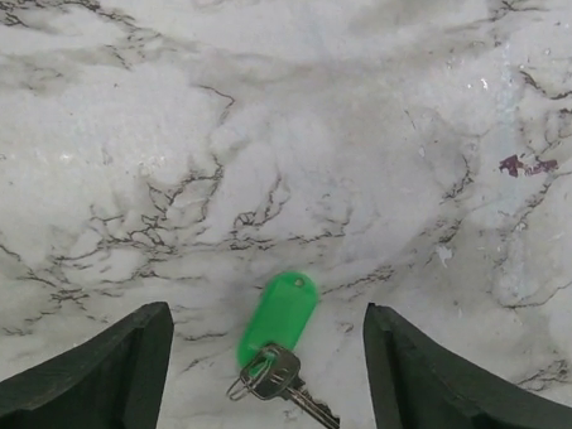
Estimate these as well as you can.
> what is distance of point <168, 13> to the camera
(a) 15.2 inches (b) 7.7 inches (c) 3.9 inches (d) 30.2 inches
b
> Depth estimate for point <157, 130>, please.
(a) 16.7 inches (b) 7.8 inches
b
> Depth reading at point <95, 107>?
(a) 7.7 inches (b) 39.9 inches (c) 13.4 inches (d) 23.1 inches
a
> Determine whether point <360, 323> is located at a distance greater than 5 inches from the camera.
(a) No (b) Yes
b
